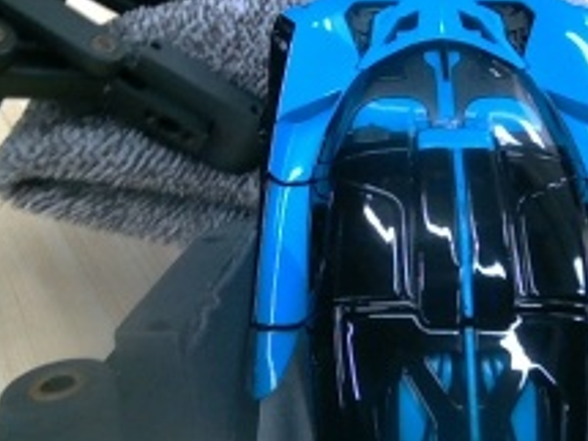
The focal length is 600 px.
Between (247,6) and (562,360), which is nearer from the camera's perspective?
(562,360)

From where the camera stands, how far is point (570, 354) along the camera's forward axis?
2.79 inches

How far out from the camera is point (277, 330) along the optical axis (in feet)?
0.27

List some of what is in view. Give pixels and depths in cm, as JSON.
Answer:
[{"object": "cloth", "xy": [132, 171], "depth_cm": 15.0}]

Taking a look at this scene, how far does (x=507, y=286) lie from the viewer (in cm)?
7.4

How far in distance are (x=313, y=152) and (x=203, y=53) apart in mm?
71

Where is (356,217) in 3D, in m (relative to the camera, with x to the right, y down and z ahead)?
(0.009, 0.000, 0.081)

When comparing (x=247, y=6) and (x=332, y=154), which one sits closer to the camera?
(x=332, y=154)

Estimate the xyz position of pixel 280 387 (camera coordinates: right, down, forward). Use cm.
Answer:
(-0.1, 2.2, 7.8)

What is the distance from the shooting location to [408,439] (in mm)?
71

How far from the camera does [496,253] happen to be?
7.5cm

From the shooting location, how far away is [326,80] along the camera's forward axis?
92mm

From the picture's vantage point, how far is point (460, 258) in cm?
7.5

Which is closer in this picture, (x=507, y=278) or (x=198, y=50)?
(x=507, y=278)

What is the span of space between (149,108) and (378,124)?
0.07 metres

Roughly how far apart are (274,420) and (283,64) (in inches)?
2.11

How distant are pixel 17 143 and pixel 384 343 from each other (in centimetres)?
10.8

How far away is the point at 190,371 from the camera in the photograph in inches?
2.67
